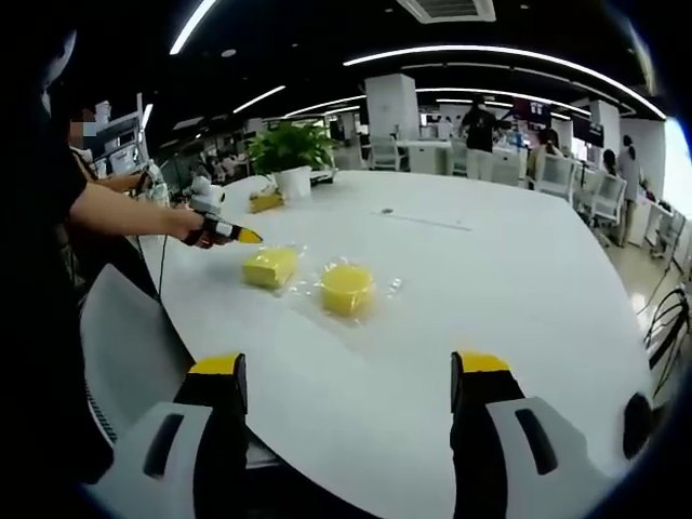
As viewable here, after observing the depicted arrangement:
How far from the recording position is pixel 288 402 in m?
0.210

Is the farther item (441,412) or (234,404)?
(441,412)

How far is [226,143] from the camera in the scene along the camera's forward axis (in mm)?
4810

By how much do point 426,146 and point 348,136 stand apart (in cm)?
300.2

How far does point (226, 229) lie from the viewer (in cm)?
42.6

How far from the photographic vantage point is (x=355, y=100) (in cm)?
480.2

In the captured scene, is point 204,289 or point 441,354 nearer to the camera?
point 441,354

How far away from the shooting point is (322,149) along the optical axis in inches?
33.58

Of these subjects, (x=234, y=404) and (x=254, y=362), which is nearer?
(x=234, y=404)

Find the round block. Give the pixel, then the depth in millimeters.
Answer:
(346,288), 321 millimeters

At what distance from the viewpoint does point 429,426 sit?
16.7 cm

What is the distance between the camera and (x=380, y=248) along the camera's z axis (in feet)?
1.574

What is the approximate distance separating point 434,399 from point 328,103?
6.193 metres

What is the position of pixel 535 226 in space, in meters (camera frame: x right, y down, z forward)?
(0.533, -0.082, 0.481)

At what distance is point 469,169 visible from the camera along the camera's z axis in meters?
2.411

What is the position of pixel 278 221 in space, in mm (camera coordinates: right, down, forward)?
(-222, -111, 708)

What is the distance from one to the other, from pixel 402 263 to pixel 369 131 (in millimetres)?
5618

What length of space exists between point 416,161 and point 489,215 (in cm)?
278.1
